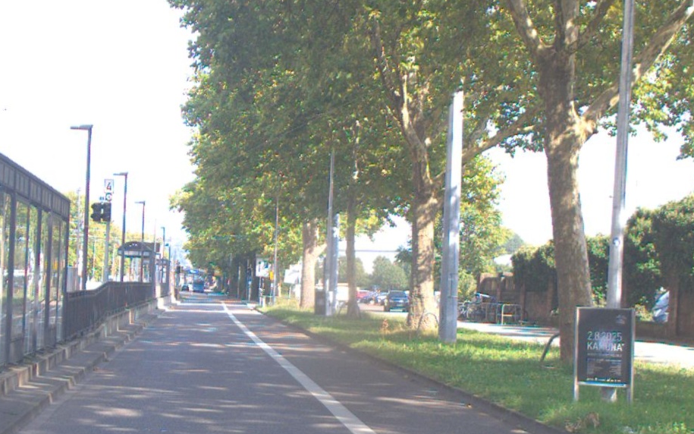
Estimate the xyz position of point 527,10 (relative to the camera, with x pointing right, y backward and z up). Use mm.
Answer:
(3926, -27810, 4328)

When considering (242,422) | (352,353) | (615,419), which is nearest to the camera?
(615,419)

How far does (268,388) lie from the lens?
17.8m

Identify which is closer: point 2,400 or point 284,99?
point 2,400

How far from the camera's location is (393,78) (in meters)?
41.2

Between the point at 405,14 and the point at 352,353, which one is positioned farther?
the point at 405,14

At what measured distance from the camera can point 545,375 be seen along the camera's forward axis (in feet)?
62.9

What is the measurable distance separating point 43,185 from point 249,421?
261 inches

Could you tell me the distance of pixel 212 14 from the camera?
21.9 metres

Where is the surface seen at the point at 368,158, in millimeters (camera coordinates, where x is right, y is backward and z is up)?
(855, -51335, 2315)

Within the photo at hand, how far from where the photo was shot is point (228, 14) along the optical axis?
867 inches

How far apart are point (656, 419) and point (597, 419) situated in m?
0.77

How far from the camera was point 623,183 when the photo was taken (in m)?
15.2

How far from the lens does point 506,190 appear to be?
170 feet

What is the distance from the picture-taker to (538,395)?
15.1 m

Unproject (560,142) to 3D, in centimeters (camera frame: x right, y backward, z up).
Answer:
(390, -2326, 130)

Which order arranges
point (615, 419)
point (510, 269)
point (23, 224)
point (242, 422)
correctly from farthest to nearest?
point (510, 269) > point (23, 224) > point (242, 422) > point (615, 419)

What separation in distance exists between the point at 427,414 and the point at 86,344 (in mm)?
12230

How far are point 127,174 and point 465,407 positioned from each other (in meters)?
29.2

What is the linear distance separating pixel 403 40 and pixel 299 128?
814 cm

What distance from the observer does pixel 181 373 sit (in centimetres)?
2035

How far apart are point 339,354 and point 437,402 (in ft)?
36.1

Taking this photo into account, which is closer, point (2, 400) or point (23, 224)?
point (2, 400)
